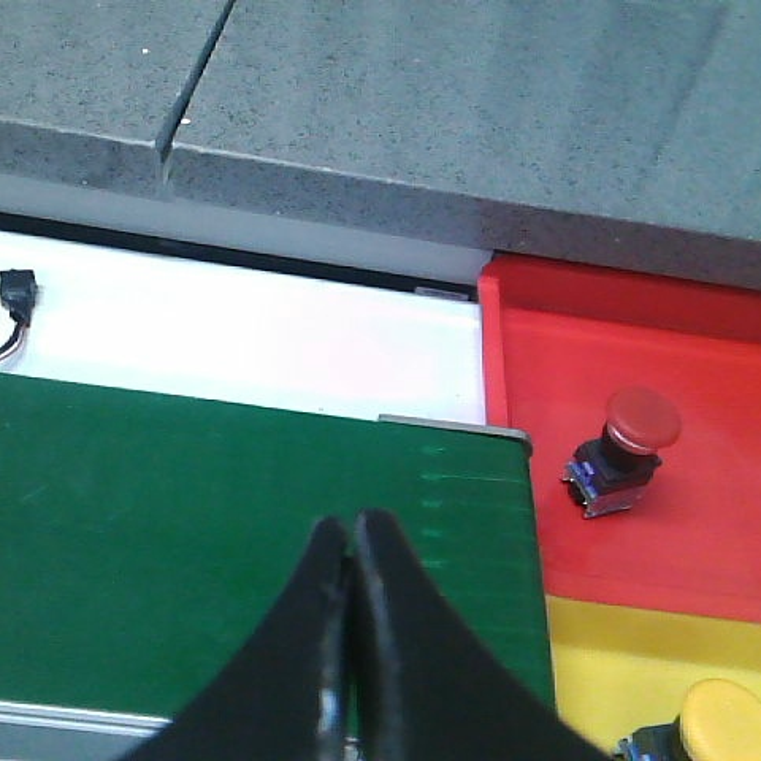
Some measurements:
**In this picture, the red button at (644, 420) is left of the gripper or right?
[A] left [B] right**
[B] right

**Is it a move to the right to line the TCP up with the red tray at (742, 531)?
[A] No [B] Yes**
[B] Yes

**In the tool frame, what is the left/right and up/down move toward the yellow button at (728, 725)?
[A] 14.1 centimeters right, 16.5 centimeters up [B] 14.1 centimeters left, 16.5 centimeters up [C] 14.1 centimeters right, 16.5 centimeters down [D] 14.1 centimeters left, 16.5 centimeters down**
[C] 14.1 centimeters right, 16.5 centimeters down

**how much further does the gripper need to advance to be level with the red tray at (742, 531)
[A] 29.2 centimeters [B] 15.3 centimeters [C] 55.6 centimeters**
[A] 29.2 centimeters

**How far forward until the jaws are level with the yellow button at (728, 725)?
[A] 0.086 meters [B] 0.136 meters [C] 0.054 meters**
[B] 0.136 meters

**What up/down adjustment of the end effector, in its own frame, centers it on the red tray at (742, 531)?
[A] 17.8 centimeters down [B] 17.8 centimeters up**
[A] 17.8 centimeters down

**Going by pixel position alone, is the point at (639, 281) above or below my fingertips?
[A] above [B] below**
[A] above

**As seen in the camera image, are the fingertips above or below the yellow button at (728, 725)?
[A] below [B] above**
[B] above

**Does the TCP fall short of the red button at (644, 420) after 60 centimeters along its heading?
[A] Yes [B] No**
[B] No

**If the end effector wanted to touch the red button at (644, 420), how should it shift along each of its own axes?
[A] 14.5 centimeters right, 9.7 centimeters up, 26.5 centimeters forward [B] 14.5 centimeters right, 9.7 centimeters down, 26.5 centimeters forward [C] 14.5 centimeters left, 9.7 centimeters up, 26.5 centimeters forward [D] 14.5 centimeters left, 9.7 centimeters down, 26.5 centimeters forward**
[B] 14.5 centimeters right, 9.7 centimeters down, 26.5 centimeters forward

